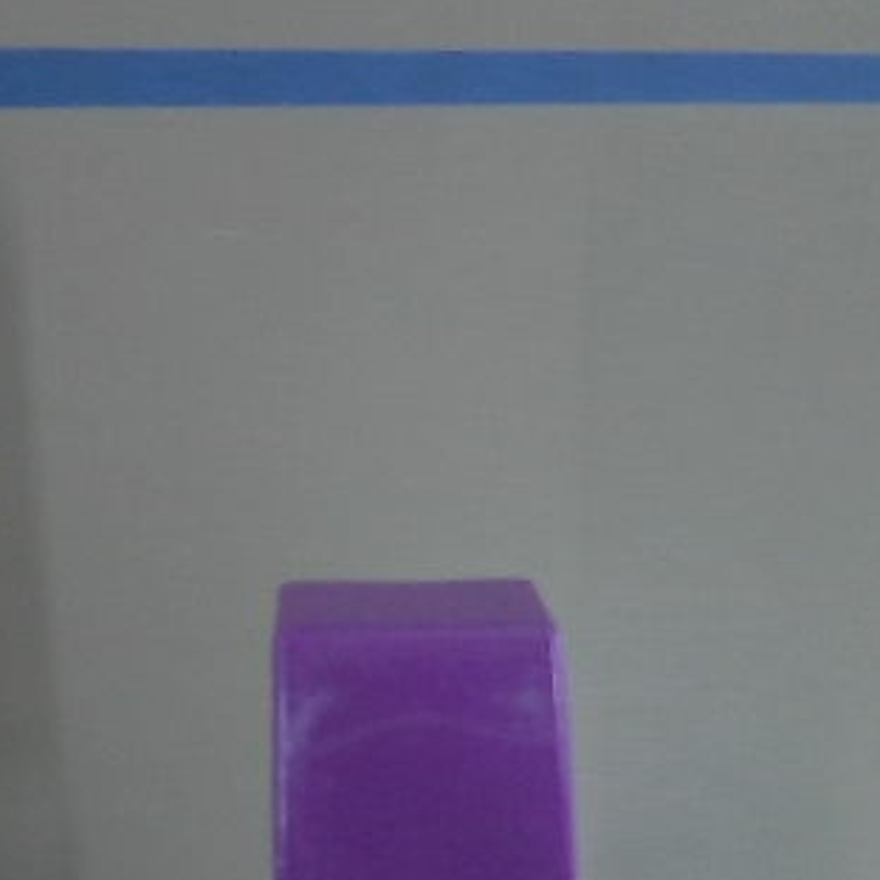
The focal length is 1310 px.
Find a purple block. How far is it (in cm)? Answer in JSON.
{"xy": [424, 762], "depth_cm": 13.7}
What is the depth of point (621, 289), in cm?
26.2
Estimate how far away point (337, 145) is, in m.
0.243
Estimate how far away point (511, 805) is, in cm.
13.7
